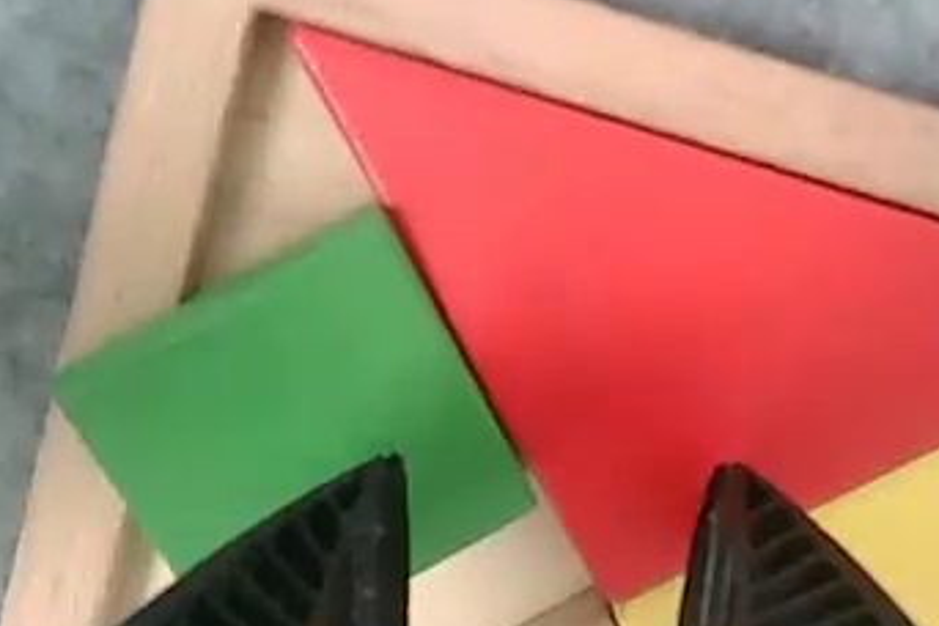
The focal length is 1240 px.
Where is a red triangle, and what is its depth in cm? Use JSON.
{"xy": [671, 308], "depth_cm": 12.5}
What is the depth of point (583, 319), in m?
0.126
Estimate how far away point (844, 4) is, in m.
0.124
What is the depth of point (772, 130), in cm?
12.1
